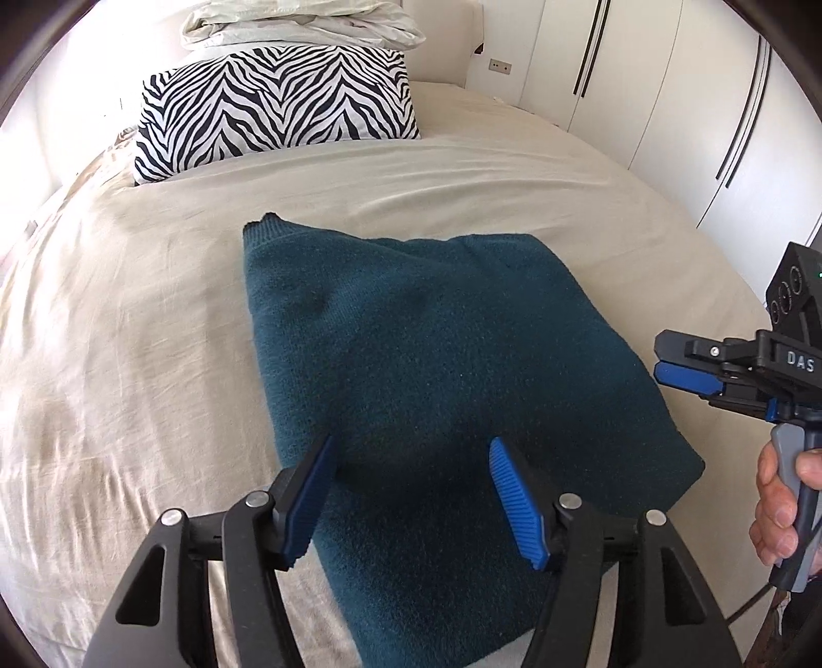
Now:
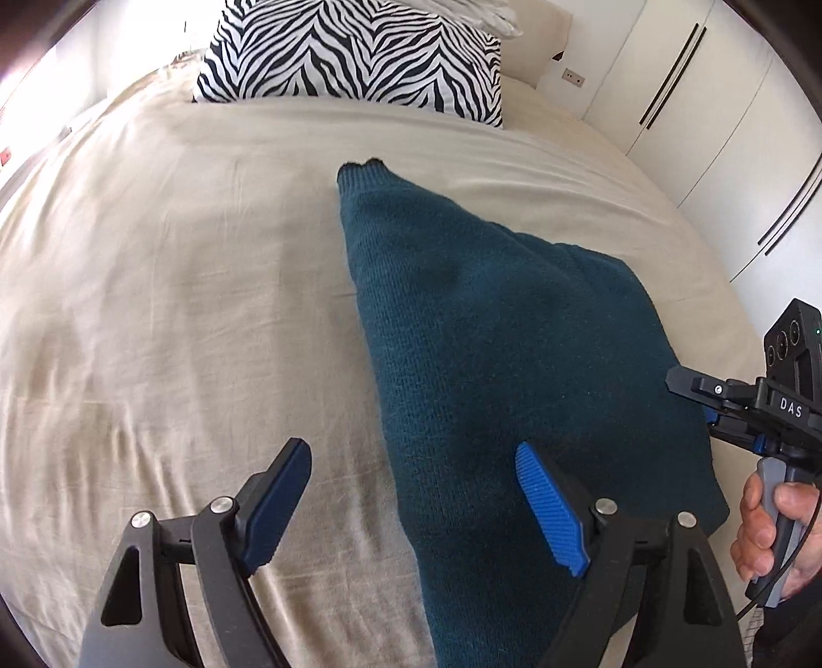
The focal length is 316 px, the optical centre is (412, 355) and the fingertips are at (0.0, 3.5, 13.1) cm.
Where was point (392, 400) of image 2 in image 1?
[271, 415]
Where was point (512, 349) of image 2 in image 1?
[370, 353]
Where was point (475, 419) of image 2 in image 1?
[331, 419]
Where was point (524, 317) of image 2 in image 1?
[386, 321]
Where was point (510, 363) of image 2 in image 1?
[367, 366]
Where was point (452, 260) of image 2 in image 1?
[324, 288]
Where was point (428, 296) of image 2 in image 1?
[294, 326]
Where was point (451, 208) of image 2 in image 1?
[330, 240]
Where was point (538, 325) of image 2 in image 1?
[402, 324]
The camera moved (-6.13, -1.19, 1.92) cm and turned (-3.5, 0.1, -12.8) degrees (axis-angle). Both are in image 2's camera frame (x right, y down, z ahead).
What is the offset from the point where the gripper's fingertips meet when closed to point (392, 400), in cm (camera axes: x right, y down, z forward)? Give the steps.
Same point in image 1: (271, 415)
Lens distortion: too large to triangulate
Estimated depth ≈ 12.6 cm
Right of the camera = (x - centre x) × depth / focal length = (392 - 412) × 12.6 / 316 = -0.8 cm
Down from the camera = (y - centre y) × depth / focal length = (400 - 355) × 12.6 / 316 = 1.8 cm
From the fingertips = (right, down, depth) - fingertips = (-0.8, 1.8, 12.6) - (0.0, 3.5, 13.1) = (-0.8, -1.7, -0.5) cm
Between the fingers? maybe
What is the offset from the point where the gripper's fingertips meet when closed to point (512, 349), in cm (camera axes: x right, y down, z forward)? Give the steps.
Same point in image 1: (370, 353)
Lens distortion: small
Without the rotation = (370, 353) rotated by (3.5, -0.1, 12.8) degrees = (373, 324)
Shift in x = 373 - 512 = -139 px
Pixels from centre = 373 - 412 = -39 px
Depth = (focal length × move right - pixels from centre × move ahead) / shift = (316 × (-6.13) - (-39) × 1.92) / (-139) = (-1937.08 - (-74.88)) / (-139) = -1862.2 / (-139) = 13.4 cm
Right of the camera = (x - centre x) × depth / focal length = (512 - 412) × 13.4 / 316 = 4.2 cm
Down from the camera = (y - centre y) × depth / focal length = (349 - 355) × 13.4 / 316 = -0.3 cm
From the fingertips = (right, down, depth) - fingertips = (4.2, -0.3, 13.4) - (0.0, 3.5, 13.1) = (4.2, -3.8, 0.3) cm
Between the fingers? no
